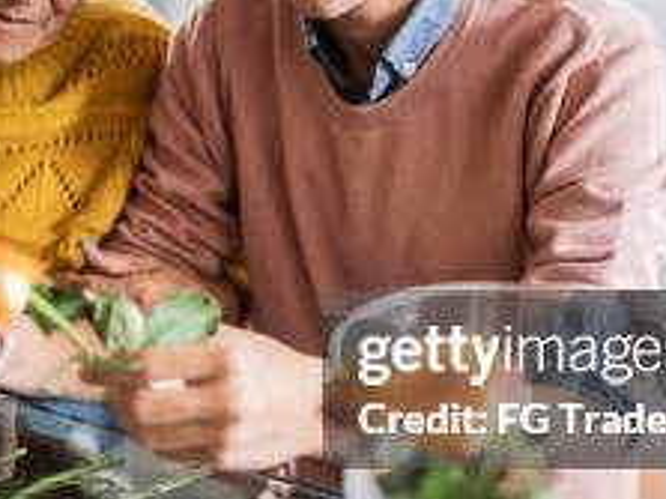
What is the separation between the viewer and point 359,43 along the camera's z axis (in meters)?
1.50

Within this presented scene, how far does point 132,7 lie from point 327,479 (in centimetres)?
61

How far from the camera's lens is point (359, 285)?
1544 mm

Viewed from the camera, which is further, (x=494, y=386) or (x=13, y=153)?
(x=13, y=153)

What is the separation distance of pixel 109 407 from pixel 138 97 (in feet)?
1.65

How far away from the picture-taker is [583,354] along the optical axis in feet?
3.93

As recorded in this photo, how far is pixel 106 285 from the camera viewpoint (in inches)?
60.4

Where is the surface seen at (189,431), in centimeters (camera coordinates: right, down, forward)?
(-9, 12, 115)

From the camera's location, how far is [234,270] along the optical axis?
5.44 feet

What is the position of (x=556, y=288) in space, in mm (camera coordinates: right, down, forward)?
(153, 26, 1268)

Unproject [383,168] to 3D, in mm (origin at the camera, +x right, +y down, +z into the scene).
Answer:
(41, -66, 1487)

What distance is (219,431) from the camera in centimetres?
115

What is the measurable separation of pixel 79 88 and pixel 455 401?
69 centimetres

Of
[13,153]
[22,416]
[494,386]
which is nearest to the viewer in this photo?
[494,386]

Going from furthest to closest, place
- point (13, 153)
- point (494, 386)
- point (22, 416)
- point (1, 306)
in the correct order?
point (13, 153) → point (22, 416) → point (494, 386) → point (1, 306)

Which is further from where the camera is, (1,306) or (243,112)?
(243,112)

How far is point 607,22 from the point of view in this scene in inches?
56.8

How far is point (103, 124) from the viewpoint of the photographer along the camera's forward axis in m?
1.63

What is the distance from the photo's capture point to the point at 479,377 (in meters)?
1.08

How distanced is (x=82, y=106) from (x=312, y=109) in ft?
0.76

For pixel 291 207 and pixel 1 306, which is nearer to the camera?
pixel 1 306

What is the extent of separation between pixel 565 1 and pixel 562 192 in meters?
0.16

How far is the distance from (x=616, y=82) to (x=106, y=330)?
2.17 feet
